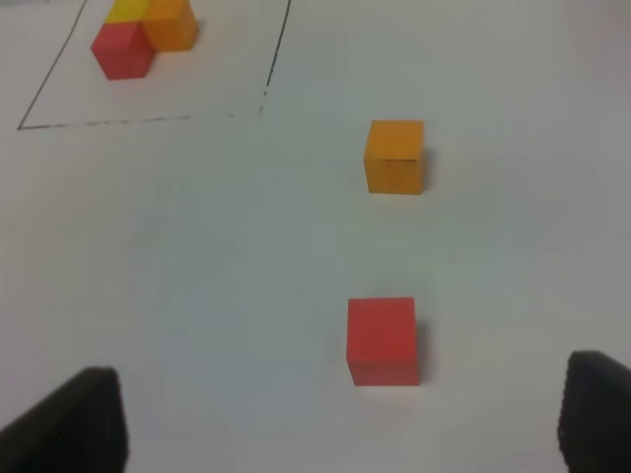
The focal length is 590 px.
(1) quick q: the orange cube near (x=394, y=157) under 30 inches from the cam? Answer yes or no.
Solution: Yes.
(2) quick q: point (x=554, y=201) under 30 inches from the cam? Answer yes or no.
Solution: Yes.
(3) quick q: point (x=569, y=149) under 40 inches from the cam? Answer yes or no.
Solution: Yes.
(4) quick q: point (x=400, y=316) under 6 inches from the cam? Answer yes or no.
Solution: No.
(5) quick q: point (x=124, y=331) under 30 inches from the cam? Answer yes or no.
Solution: Yes.
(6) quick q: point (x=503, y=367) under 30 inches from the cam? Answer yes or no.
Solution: Yes.
